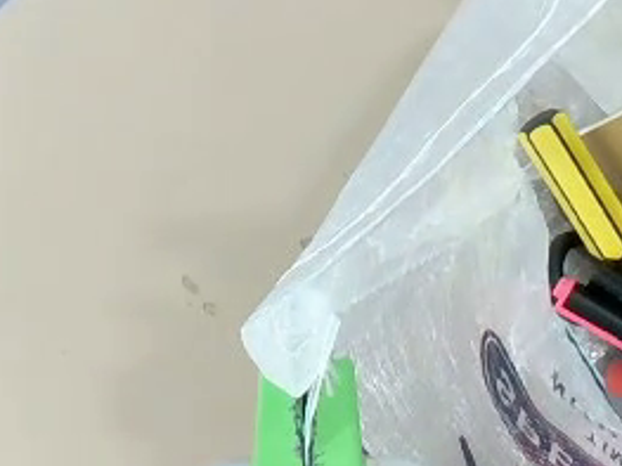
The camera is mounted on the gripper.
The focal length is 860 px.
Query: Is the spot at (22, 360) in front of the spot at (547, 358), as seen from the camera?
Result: No
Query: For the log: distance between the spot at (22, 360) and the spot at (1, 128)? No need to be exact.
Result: 11 cm
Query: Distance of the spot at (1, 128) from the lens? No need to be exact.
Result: 40 cm
